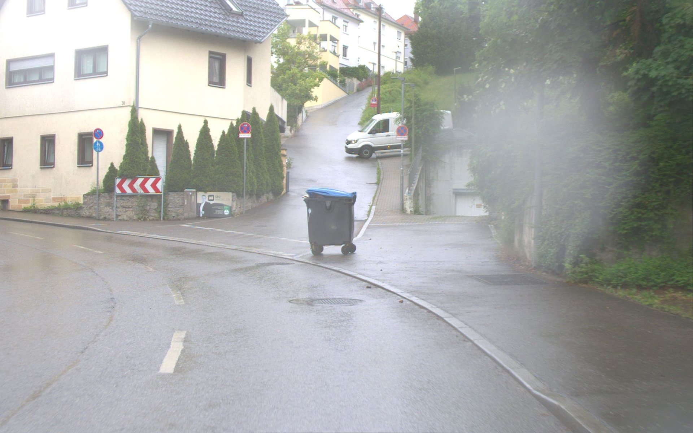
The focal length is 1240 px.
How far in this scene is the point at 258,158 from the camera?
43.3 m

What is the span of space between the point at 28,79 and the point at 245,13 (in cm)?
899

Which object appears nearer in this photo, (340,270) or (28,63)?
(340,270)

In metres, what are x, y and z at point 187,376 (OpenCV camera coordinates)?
(-1.31, 1.37, 10.32)

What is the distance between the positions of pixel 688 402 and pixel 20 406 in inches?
188

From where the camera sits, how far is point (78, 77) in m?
46.6

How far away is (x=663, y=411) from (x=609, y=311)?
686 centimetres

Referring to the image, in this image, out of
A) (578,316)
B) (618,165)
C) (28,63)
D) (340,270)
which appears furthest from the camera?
(28,63)

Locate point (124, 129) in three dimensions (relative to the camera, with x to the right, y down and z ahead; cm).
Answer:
(-799, -297, 4491)

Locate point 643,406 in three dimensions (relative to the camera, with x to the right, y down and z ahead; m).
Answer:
(2.04, 1.31, 8.41)

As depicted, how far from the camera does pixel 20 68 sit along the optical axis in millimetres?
49141

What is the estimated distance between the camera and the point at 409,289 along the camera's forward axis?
18.1 m

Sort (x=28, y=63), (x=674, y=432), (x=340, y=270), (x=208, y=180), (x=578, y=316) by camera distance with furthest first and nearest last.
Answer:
1. (x=28, y=63)
2. (x=208, y=180)
3. (x=340, y=270)
4. (x=578, y=316)
5. (x=674, y=432)

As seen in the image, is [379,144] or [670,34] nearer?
[670,34]

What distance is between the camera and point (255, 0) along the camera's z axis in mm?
50626

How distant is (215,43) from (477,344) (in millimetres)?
36124

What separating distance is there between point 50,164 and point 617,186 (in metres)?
32.7

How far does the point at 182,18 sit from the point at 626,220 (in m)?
29.3

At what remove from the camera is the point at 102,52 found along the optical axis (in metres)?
46.2

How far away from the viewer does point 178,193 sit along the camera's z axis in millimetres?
42251

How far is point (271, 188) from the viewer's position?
145 feet

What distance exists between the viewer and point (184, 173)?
42142mm
